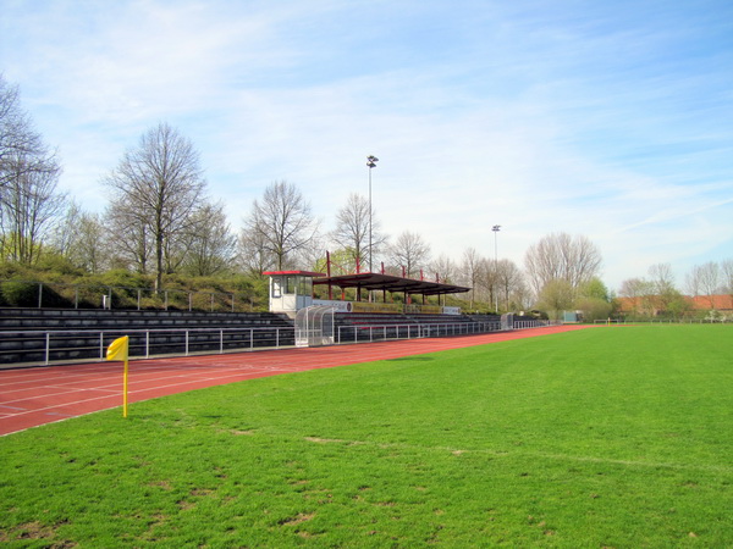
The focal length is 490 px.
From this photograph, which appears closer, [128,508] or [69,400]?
[128,508]

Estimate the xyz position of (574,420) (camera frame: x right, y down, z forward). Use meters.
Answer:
(3.27, 2.29, 7.63)

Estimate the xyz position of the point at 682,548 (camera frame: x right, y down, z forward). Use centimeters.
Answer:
(227, 197, 350)

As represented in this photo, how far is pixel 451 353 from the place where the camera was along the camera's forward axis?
2198 centimetres

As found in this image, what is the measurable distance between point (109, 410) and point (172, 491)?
4.92 m

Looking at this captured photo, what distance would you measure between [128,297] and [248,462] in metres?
27.4

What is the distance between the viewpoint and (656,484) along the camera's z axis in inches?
188

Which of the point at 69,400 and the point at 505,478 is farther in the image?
the point at 69,400

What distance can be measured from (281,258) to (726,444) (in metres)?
44.1

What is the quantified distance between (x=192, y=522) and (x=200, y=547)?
449 millimetres

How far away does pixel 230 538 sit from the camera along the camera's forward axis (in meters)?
3.73

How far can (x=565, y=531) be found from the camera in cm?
379

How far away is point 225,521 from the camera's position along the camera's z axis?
13.2ft

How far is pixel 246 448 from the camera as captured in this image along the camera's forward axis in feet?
20.2

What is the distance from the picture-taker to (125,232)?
113 feet

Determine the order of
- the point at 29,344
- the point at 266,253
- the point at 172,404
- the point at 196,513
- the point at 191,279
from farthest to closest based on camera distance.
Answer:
the point at 266,253 > the point at 191,279 > the point at 29,344 > the point at 172,404 > the point at 196,513

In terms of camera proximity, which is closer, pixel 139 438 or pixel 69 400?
pixel 139 438

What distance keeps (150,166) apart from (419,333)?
77.6 feet

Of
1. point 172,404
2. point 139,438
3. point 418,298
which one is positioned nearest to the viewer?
point 139,438

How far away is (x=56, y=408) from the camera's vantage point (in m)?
9.23

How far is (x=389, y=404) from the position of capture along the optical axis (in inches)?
363

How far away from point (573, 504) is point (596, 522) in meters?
0.38

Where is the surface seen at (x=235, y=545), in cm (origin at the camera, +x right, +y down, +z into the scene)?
(-98, 202, 362)
